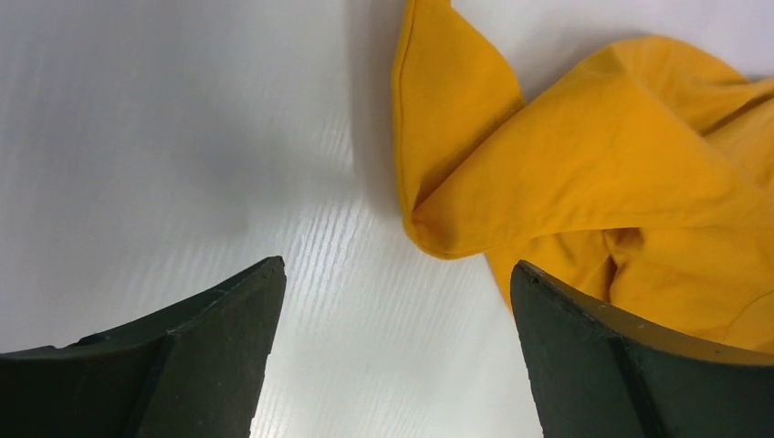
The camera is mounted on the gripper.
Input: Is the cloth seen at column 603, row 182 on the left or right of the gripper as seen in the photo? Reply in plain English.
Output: The cloth seen at column 603, row 182 lies to the gripper's right.
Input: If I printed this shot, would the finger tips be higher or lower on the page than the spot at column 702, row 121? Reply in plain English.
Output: In the shot, the finger tips appear lower than the spot at column 702, row 121.
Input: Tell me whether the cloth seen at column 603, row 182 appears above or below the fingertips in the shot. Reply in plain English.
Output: The cloth seen at column 603, row 182 appears above the fingertips in the shot.
